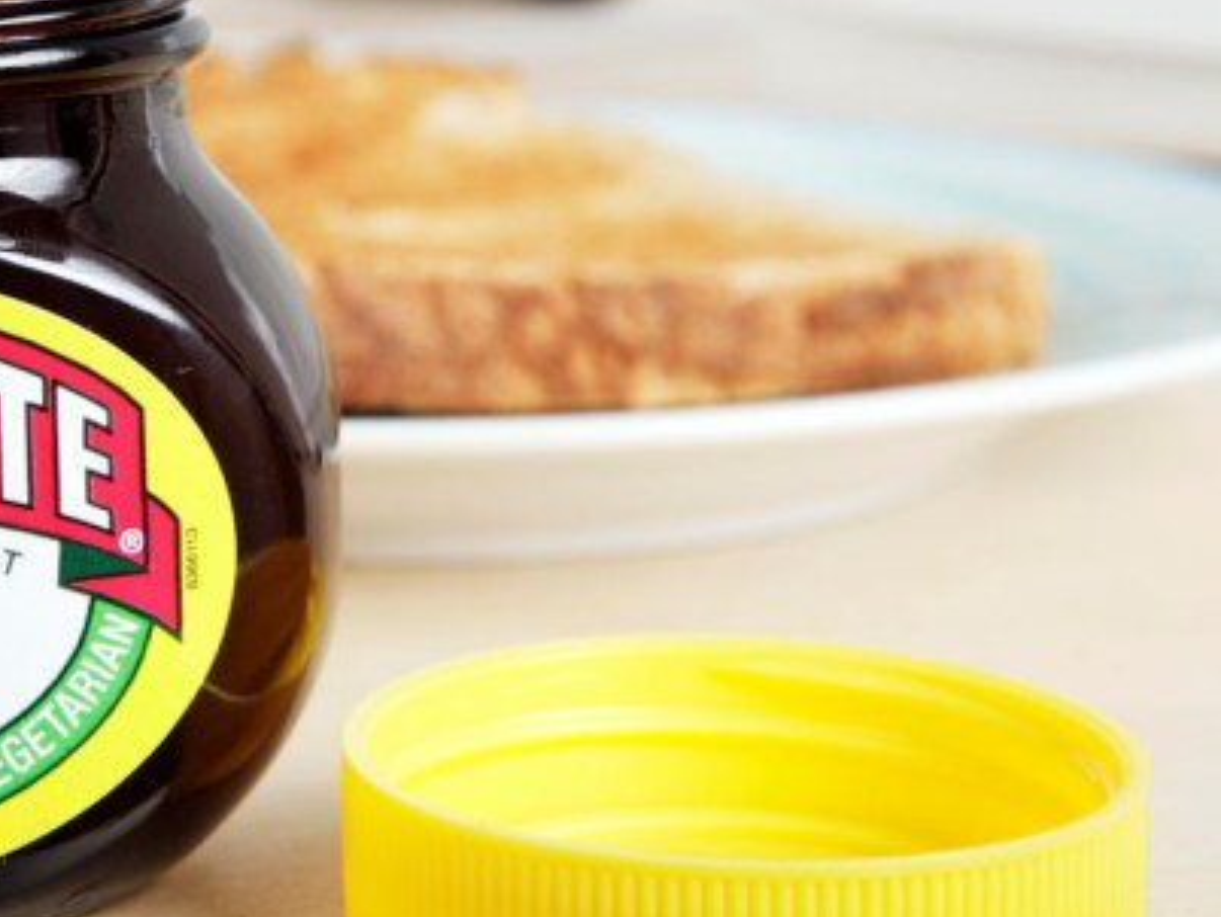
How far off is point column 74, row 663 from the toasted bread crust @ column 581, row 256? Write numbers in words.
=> fifteen centimetres
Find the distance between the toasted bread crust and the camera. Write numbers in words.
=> forty-three centimetres
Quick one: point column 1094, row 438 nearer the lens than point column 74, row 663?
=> no
